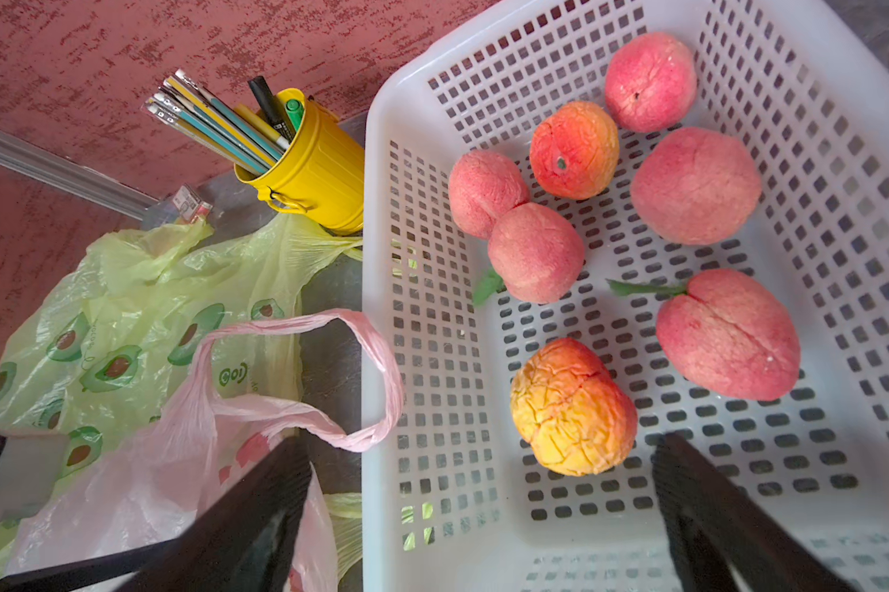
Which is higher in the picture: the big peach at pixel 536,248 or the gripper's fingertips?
In the picture, the big peach at pixel 536,248 appears higher than the gripper's fingertips.
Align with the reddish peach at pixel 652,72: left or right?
Confirmed: right.
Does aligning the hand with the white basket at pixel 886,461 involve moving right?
Yes
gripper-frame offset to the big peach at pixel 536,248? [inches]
The TCP reaches the big peach at pixel 536,248 after a tool-frame translation of 1.5 in to the right, 1.1 in down and 6.2 in forward.
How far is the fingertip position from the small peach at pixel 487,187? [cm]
Looks like 20.5 cm.
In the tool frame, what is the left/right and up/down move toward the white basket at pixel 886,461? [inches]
Shift 7.5 in to the right and 3.1 in down.
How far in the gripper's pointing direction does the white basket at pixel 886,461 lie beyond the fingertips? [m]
Roughly 0.058 m ahead of the tips.
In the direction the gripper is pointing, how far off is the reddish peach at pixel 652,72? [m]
0.216 m along the approach axis.
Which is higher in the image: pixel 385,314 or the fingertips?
Pixel 385,314 is higher in the image.
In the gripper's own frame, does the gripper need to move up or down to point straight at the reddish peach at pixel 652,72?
It's up in the gripper's frame.
